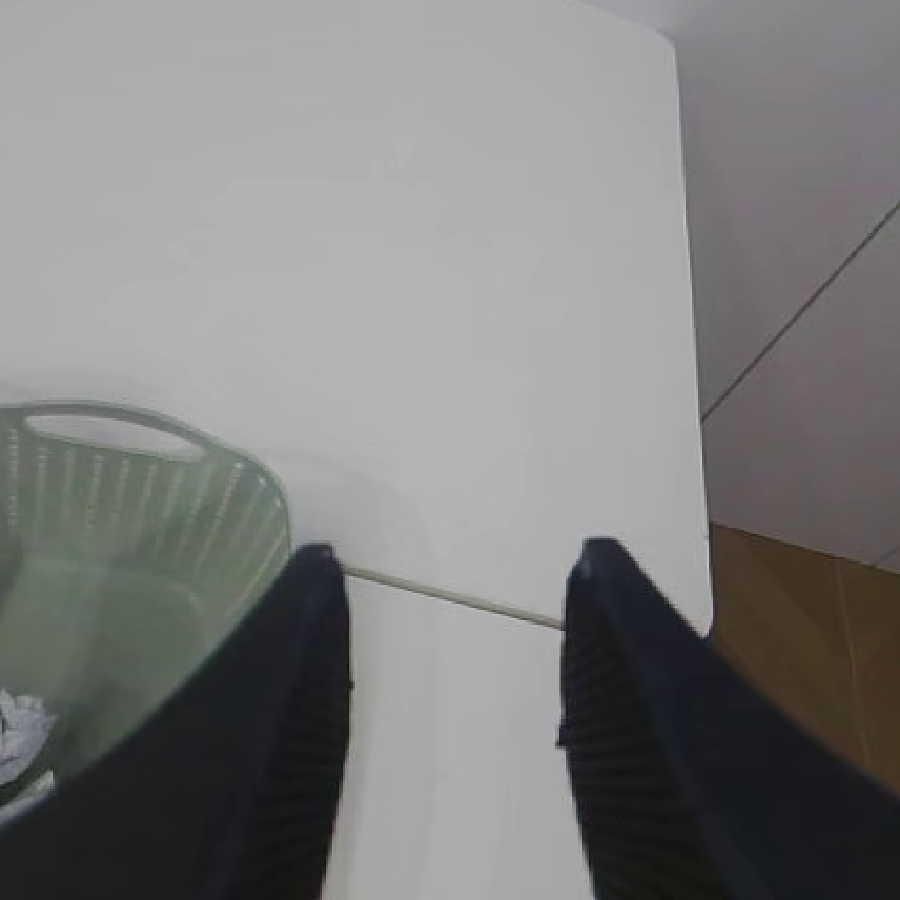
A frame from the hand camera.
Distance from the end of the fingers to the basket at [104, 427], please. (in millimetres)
326
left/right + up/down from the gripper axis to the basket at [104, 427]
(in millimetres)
135 left and 125 down
